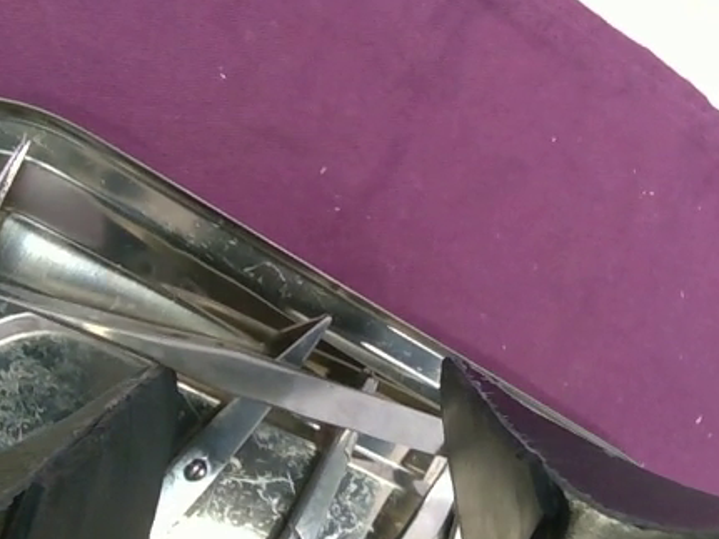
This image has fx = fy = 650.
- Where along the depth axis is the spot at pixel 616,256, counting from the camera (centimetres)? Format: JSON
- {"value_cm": 20.0}
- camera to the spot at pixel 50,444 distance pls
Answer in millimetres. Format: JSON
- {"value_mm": 97}
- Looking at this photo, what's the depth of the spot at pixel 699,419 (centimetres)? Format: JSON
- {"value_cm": 22.0}
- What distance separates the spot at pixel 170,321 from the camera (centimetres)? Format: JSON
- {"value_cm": 15.1}
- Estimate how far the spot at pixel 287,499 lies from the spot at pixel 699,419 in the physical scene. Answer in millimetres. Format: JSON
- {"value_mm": 144}
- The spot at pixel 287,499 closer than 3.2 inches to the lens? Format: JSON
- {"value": false}
